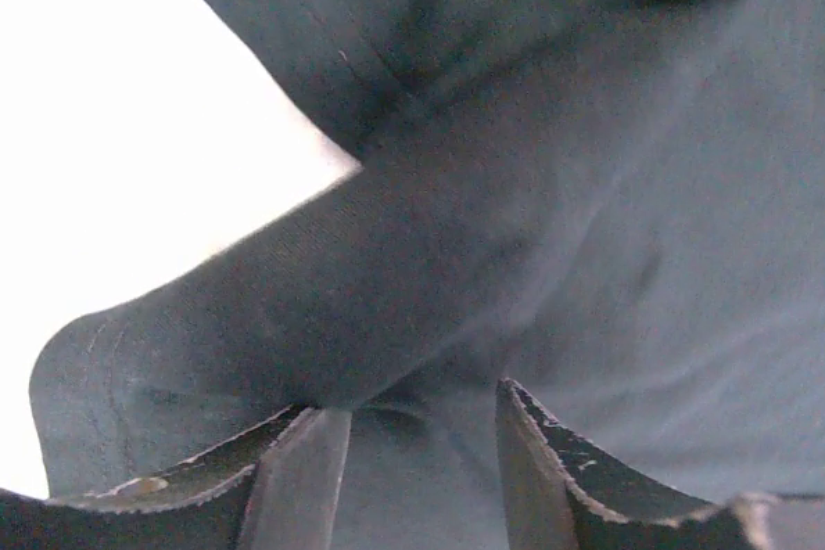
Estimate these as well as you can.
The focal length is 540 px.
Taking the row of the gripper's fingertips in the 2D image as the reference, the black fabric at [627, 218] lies above it.
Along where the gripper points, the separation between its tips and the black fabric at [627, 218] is 50 millimetres.
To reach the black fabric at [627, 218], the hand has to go right.
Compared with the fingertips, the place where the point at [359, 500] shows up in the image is lower.
